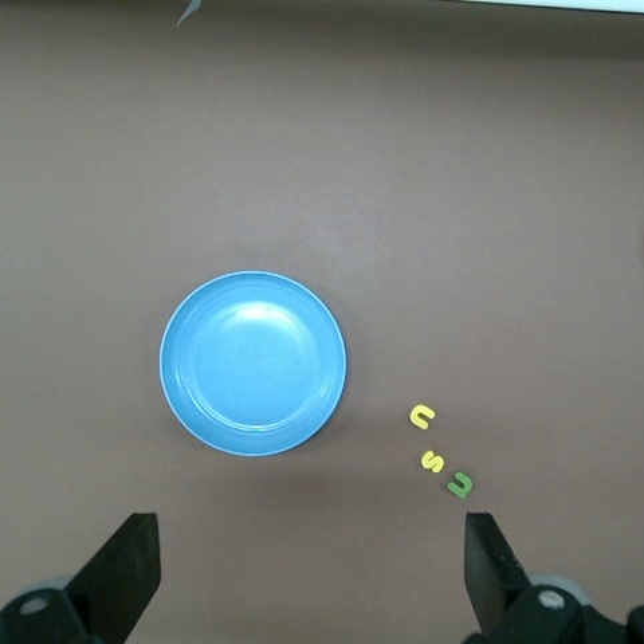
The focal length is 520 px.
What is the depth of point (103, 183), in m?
0.568
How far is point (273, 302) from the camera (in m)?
0.570
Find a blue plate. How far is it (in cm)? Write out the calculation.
Location: (251, 348)
Edge pixels: (160, 363), (345, 363)
Span in pixels = 345 - 160 = 185 px
True span: about 19.7 cm
Depth = focal length * true span / span in pixels = 520 * 19.7 / 185 = 55.4 cm
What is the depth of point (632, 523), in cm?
59.4
